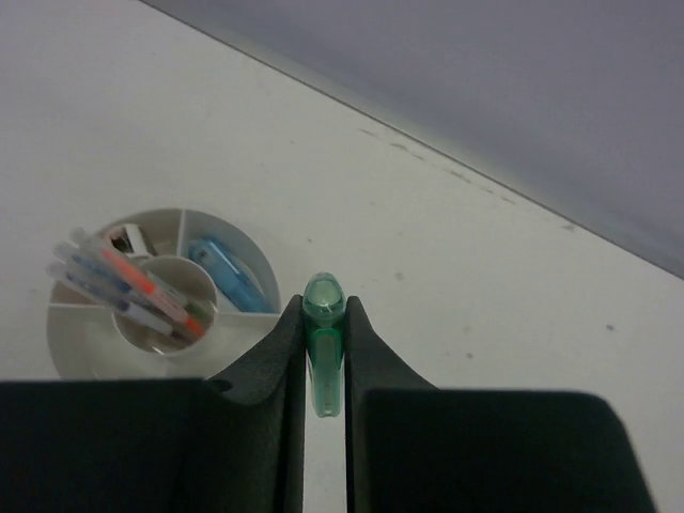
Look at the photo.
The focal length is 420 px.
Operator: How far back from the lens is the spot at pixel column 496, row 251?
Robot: Its depth is about 0.471 m.
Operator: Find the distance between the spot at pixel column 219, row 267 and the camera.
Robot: Approximately 0.310 m.
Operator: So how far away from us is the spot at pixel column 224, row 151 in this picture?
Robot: I'd estimate 0.419 m.
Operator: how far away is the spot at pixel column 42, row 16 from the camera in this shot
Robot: That's 0.409 m.
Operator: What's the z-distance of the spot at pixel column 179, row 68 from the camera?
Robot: It's about 0.432 m away.
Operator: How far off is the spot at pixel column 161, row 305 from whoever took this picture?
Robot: 0.262 m.
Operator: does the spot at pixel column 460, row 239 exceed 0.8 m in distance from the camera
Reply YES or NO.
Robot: NO
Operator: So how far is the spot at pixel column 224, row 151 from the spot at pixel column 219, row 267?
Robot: It's about 0.162 m.
